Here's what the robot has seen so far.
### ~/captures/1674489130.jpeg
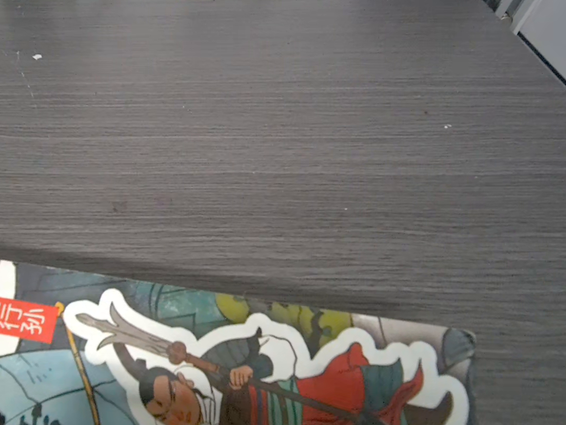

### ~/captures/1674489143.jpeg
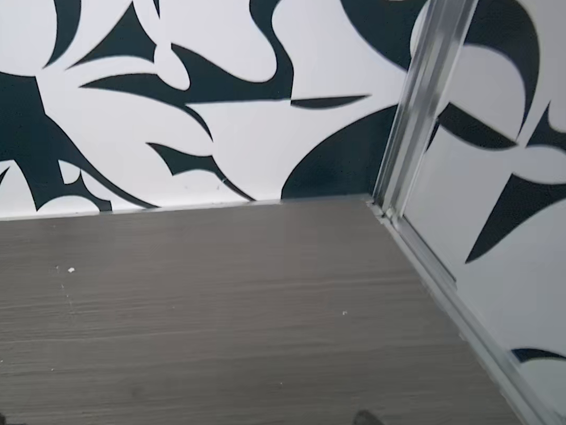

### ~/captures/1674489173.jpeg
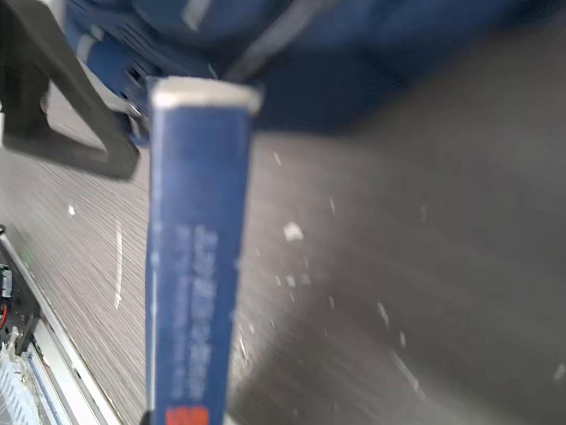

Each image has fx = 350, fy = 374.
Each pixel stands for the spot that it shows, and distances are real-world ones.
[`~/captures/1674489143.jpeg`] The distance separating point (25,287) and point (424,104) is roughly 0.533 meters.
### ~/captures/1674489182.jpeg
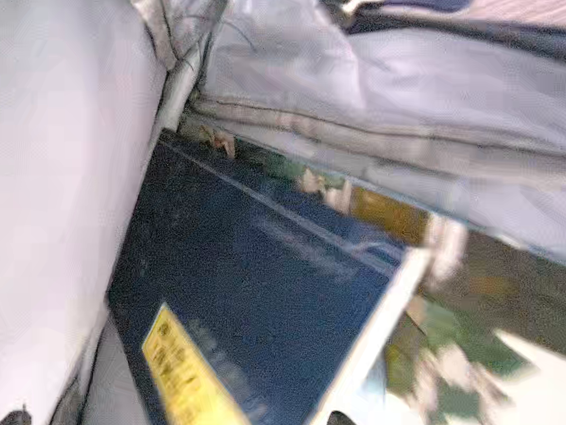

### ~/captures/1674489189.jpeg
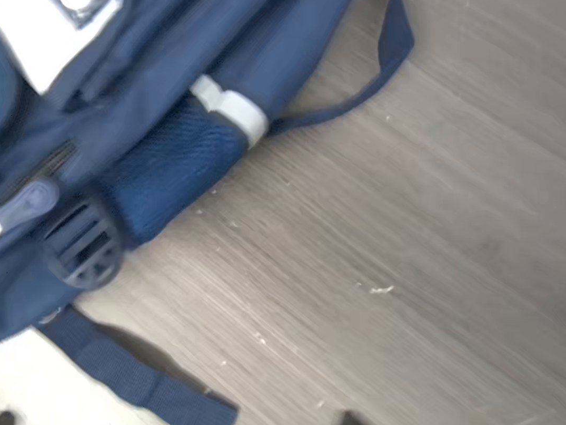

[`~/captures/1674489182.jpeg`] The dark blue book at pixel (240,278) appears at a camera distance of 0.161 meters.
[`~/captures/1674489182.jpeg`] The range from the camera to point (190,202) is 0.192 meters.
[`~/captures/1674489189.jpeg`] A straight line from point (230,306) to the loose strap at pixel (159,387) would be 0.060 meters long.
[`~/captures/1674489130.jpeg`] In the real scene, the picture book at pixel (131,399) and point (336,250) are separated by 0.119 meters, point to point.
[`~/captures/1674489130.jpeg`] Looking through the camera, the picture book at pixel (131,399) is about 0.114 meters away.
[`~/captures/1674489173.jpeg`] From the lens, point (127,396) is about 0.264 meters away.
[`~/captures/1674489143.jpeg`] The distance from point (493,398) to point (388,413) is 0.087 meters.
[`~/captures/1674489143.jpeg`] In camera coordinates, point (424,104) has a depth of 0.519 meters.
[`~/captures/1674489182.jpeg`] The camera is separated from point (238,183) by 0.173 meters.
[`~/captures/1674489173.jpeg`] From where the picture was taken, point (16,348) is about 0.342 meters away.
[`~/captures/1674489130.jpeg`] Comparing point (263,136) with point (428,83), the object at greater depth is point (428,83).
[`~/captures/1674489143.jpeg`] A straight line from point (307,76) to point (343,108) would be 0.066 meters long.
